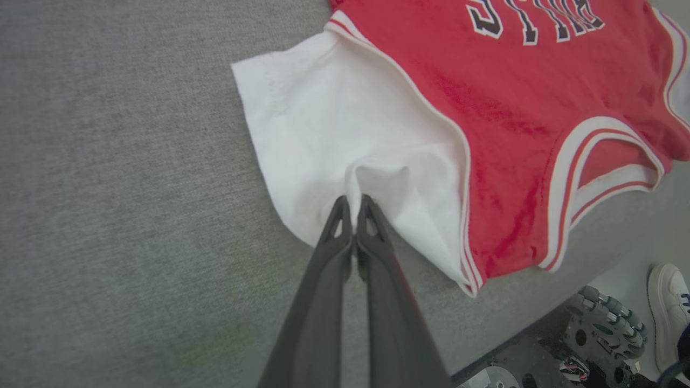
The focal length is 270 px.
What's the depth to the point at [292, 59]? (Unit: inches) From the lens, the point at [292, 59] is about 4.9 inches away.
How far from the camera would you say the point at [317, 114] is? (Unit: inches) Seen from the camera, the point at [317, 114] lies at a depth of 5.0 inches.
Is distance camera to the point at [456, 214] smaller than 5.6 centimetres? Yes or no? no
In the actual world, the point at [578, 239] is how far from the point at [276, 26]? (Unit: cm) The direct distance between the point at [578, 239] and the point at [276, 26] works out to 23.8 centimetres.
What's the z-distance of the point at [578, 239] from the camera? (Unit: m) The range from the camera to the point at [578, 239] is 0.180 metres.
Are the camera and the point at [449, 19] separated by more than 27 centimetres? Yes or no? no
